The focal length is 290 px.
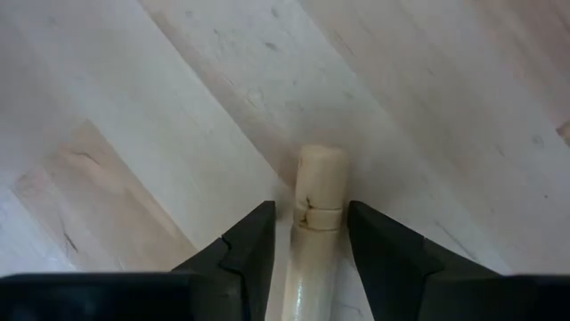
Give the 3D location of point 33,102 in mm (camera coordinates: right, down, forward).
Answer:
(-95, -23, 107)

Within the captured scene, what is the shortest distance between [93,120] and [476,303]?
125 millimetres

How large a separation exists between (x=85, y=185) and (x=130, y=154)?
0.072 feet

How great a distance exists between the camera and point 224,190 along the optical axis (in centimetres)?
10.6

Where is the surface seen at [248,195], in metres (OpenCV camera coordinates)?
(-0.014, 0.012, 0.106)

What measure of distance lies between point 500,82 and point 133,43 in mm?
131

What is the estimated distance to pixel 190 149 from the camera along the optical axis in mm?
106

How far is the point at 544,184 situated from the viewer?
10.1 cm

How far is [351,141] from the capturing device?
10.3cm

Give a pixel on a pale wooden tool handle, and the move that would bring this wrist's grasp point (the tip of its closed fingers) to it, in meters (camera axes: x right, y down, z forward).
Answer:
[313,224], offset (-0.001, 0.001, -0.013)

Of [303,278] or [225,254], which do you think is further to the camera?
[303,278]

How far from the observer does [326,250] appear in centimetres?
9.8

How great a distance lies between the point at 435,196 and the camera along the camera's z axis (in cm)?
10.3

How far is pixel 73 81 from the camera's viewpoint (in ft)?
0.35

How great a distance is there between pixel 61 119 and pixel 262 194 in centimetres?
8.1

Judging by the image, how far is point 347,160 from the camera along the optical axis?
10.3cm

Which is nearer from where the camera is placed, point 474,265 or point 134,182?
point 474,265
